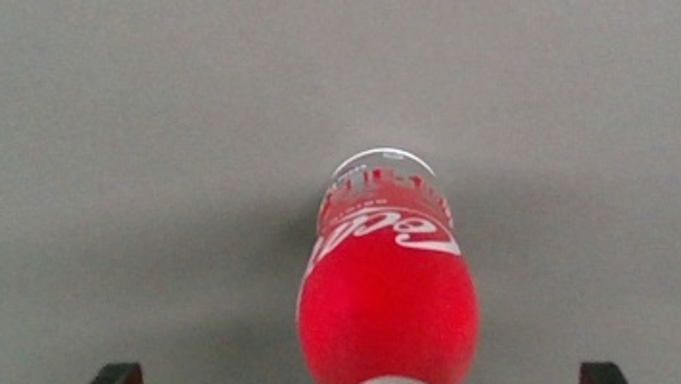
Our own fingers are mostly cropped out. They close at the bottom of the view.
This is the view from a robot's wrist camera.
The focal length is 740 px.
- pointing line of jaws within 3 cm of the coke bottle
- yes
